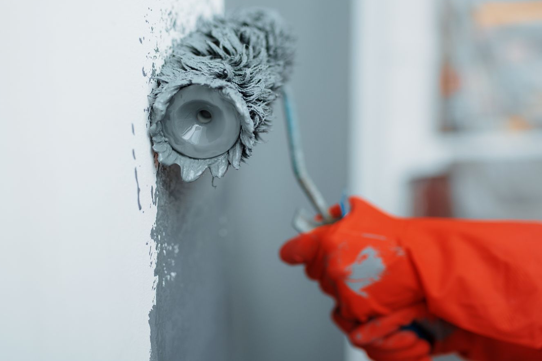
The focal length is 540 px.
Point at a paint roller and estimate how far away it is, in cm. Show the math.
Pixel: (230, 102)
Edges: (190, 34), (428, 342)
Apparent size = sqrt((428 - 190)**2 + (342 - 34)**2) = 389 px
Real size ~ 25.9 cm
Distance from the camera = focal length * real size / apparent size = 540 * 25.9 / 389 = 36.0 cm
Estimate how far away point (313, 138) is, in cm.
70.7
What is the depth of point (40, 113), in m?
0.291
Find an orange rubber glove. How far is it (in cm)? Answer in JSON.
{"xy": [443, 270], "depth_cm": 48.8}
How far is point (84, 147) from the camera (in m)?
0.308
